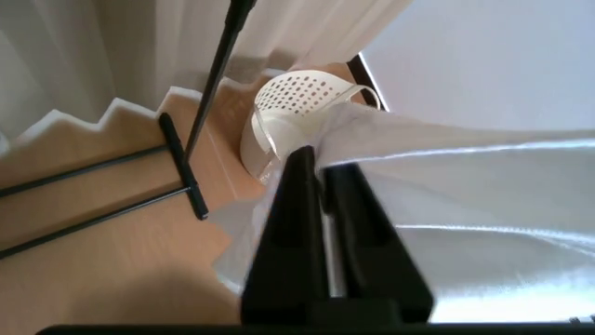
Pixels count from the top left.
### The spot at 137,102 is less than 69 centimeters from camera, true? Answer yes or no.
no

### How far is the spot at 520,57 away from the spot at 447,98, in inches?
11.4 inches

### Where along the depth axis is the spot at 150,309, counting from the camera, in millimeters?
891 millimeters

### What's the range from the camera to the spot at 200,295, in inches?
37.6 inches

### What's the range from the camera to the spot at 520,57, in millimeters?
1038 millimeters

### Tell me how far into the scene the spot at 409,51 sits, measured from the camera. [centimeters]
134.0 centimeters

